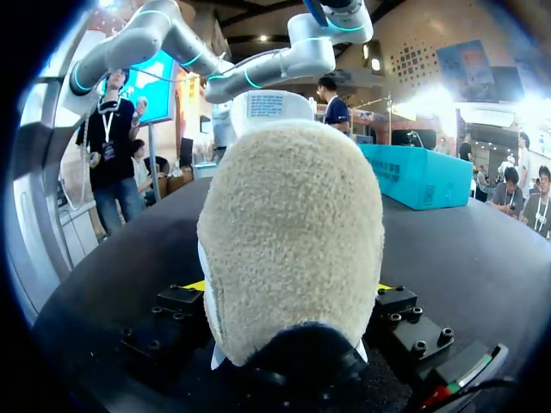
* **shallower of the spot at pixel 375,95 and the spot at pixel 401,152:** the spot at pixel 401,152
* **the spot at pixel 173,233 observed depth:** 0.25 metres
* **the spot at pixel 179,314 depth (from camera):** 0.06 metres
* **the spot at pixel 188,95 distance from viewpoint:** 3.61 metres
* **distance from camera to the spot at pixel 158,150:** 2.97 metres
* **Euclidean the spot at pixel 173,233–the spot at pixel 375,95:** 6.90 metres
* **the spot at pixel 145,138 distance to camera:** 2.22 metres
